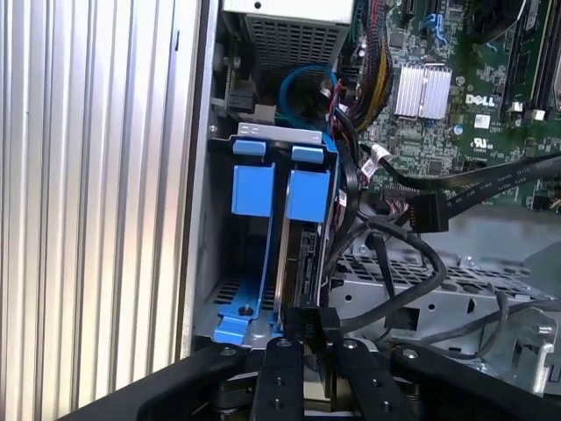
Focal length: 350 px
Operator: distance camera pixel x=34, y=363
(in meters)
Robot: I'd estimate 0.361 meters.
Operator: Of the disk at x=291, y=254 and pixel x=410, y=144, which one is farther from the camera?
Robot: Pixel x=410, y=144 is more distant.
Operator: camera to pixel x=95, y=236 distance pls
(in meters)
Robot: The depth is 0.344 meters.
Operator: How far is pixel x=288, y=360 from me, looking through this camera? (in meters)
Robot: Approximately 0.104 meters.
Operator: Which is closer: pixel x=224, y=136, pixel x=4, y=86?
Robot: Pixel x=224, y=136 is closest.
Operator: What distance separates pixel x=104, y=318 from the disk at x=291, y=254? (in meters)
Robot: I'd say 0.262 meters.
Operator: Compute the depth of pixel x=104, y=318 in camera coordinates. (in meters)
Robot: Close to 0.355 meters.
